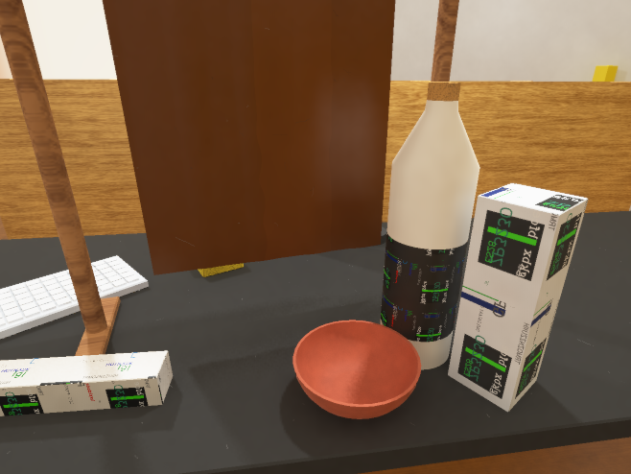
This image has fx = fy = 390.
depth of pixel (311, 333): 441 mm
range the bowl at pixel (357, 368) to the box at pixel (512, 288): 194 mm
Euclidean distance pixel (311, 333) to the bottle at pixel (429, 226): 178 mm
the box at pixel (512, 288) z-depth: 353 mm
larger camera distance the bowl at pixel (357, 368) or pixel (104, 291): Pixel (104, 291)
